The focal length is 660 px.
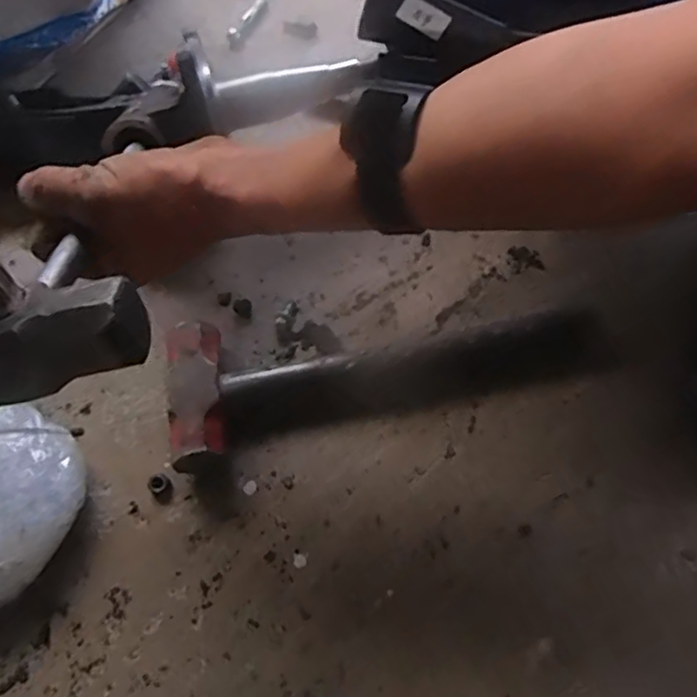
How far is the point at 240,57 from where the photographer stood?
0.661 m

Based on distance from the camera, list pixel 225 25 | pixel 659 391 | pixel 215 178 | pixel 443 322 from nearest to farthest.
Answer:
pixel 215 178
pixel 659 391
pixel 443 322
pixel 225 25

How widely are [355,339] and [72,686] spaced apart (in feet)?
0.994

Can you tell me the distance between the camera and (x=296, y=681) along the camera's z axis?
412 mm

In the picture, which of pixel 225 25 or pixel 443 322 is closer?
pixel 443 322

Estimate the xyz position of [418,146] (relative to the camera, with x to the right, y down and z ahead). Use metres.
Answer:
(0.031, -0.089, 0.288)

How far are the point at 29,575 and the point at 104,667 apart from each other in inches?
3.05

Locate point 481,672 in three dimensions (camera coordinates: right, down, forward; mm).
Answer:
(83, 200, 407)

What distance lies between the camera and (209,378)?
18.51 inches

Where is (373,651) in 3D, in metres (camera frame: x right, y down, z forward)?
(0.016, 0.192, 0.416)

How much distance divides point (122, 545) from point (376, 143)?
330 millimetres

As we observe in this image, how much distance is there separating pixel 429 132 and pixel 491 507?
0.267 metres

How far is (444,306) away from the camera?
0.516 metres

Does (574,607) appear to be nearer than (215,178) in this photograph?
No

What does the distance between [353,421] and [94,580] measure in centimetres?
21.0

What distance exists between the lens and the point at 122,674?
16.65 inches

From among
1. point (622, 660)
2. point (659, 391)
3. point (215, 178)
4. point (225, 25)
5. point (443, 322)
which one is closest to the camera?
point (215, 178)

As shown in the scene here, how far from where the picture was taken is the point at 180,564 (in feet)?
1.478

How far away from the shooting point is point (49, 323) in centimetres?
24.2

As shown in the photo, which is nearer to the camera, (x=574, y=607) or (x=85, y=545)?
(x=574, y=607)

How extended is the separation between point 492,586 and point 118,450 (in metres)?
0.285

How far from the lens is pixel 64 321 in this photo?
0.795ft

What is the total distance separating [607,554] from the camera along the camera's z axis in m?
0.428
